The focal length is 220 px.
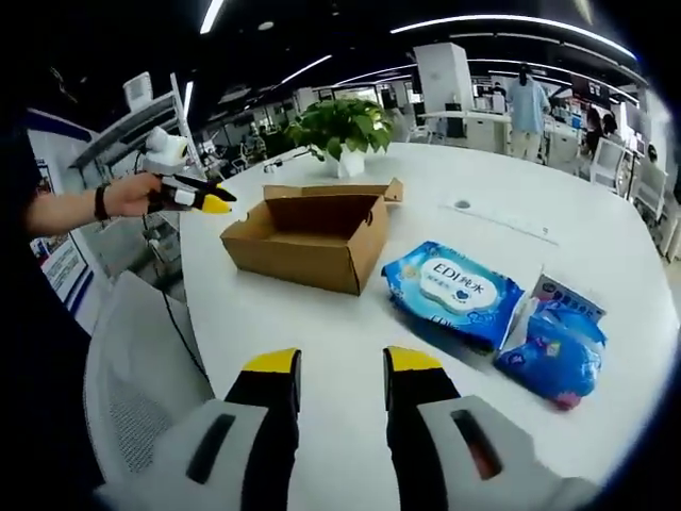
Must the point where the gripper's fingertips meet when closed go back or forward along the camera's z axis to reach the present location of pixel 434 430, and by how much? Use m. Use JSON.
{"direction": "back", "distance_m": 0.081}

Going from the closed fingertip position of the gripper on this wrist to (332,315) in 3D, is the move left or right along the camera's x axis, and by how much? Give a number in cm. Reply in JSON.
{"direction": "left", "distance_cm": 2.4}

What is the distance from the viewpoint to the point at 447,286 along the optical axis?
25.0 cm

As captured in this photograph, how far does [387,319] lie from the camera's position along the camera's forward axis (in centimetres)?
28.2

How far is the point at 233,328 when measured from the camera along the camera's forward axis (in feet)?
1.058

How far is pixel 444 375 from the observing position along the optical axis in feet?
0.253

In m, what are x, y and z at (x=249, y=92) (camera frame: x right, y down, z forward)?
(-2.320, -4.029, 4.260)

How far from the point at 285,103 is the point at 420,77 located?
11.325 feet

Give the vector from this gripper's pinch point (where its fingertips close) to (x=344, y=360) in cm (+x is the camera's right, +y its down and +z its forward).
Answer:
(-0.8, 7.5, 12.0)

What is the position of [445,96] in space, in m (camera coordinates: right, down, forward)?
(2.363, -3.539, 3.804)

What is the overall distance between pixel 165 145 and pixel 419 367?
1.369 feet

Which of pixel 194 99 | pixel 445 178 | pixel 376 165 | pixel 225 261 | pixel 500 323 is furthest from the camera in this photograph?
pixel 194 99

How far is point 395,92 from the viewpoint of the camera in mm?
4558

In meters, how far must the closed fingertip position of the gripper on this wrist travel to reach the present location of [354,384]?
0.130

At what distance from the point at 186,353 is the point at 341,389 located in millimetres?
274

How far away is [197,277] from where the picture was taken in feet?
1.561

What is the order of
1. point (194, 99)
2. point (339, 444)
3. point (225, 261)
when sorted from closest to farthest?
point (339, 444) → point (225, 261) → point (194, 99)

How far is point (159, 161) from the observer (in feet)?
0.806

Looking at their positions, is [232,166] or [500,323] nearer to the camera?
[500,323]

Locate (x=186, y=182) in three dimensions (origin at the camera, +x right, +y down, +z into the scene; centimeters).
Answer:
(-27.8, -12.4, 32.0)

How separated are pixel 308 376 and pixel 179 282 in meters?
2.447

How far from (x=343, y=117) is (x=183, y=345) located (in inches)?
28.47

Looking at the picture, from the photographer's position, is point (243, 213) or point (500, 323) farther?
point (243, 213)

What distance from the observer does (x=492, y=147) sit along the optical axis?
224.6 centimetres

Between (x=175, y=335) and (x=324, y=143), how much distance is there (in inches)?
26.53

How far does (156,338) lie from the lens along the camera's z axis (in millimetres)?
257

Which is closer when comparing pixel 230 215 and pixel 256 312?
pixel 256 312
